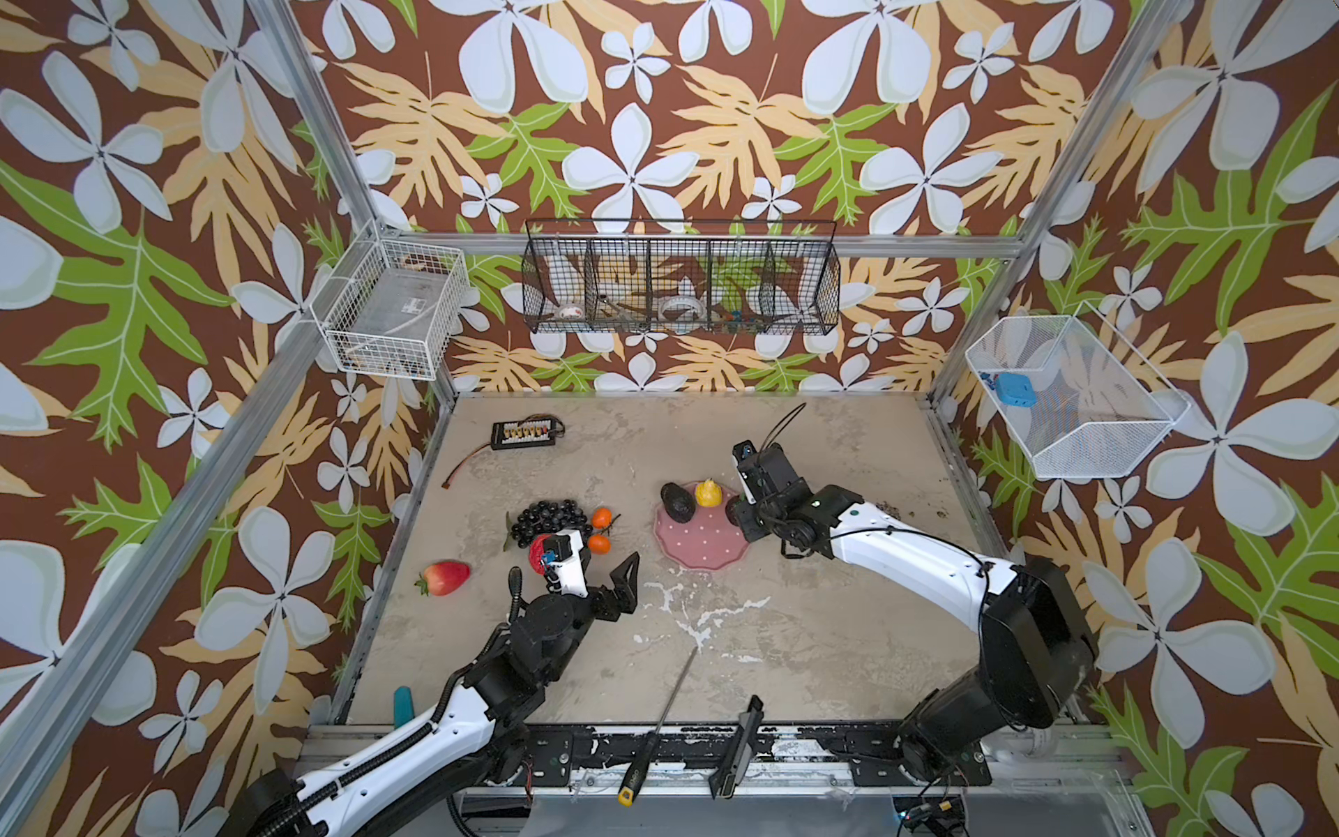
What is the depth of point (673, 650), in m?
0.860
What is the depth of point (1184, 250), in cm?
65.8
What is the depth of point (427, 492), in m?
1.069
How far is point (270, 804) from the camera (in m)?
0.438
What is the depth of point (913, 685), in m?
0.823
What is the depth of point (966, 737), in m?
0.591
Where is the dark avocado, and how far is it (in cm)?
(681, 506), 96.4 cm
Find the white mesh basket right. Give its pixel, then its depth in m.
(1074, 397), 0.841 m
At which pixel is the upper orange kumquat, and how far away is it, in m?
(602, 518), 0.977 m
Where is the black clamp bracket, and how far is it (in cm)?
(722, 784), 71.6 cm
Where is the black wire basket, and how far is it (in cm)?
(608, 277), 98.7 cm
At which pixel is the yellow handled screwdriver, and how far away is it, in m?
(637, 774), 0.723 m
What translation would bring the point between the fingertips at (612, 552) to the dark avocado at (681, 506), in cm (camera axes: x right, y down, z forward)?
11.2, -5.4, 16.3
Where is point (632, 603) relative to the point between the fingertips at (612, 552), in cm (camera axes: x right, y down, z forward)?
3.6, 5.6, -7.8
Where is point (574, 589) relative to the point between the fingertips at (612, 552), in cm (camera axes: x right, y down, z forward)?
-4.2, 3.0, -9.9
